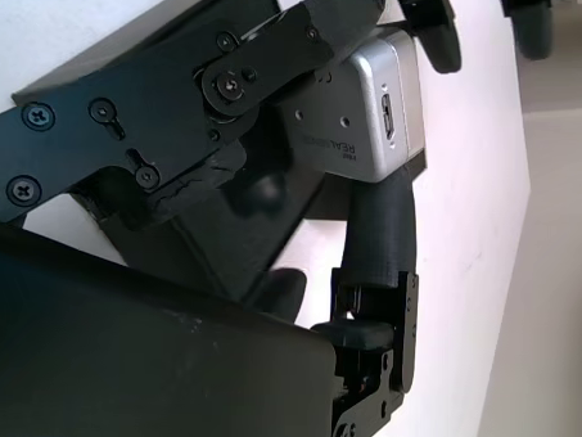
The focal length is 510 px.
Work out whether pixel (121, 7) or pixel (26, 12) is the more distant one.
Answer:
pixel (121, 7)
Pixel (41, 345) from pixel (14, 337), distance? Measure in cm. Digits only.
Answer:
0.3
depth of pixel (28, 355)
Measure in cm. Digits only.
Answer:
5.3
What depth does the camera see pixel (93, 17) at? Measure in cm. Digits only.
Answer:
17.0
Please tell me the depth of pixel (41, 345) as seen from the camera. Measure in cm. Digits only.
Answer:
5.4
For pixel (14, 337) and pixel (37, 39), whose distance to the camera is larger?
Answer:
pixel (37, 39)
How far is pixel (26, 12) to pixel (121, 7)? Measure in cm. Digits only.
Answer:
3.7
